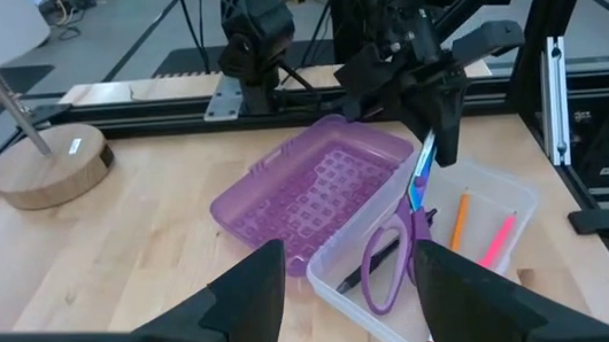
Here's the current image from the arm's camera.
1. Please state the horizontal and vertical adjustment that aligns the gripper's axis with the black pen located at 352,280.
2cm to the right, then 13cm down
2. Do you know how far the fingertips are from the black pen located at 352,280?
approximately 23cm
